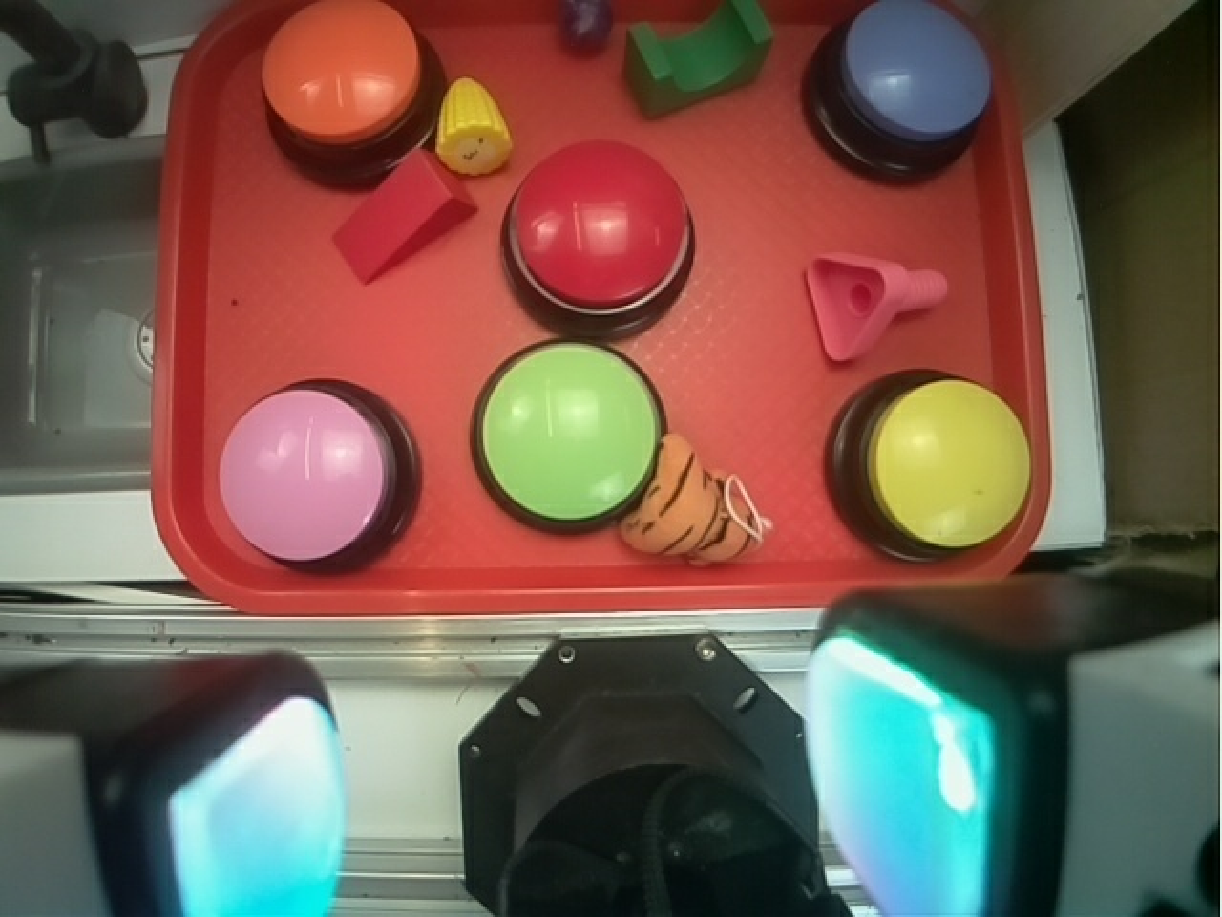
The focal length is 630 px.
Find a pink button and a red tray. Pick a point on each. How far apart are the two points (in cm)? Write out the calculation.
Pink button: at (600, 218), depth ~ 25.8 cm
Red tray: at (264, 310), depth ~ 29.5 cm
Difference in the image plane ~ 16.2 cm
Depth difference = 29.5 - 25.8 = 3.7 cm
Total distance = sqrt(difference in the image plane**2 + depth difference**2) = sqrt(16.2**2 + 3.7**2) = 16.6 cm
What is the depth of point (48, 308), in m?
0.296
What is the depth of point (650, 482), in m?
0.265
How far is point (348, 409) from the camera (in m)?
0.262
